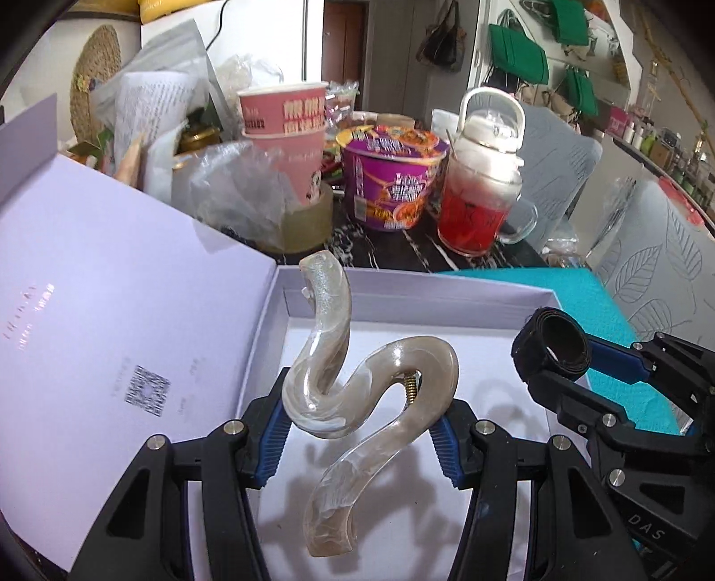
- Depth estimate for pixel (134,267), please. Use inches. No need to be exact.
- About 4 in from the camera.
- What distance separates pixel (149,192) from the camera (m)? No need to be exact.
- I'd say 0.15 m.
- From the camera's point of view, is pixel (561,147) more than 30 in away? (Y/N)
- N
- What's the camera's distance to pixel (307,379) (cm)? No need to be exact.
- Pixel (307,379) sits about 9 cm away.
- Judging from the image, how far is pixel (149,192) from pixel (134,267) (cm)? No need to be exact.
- Somewhere around 9 cm.
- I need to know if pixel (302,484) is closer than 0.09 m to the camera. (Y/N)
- N
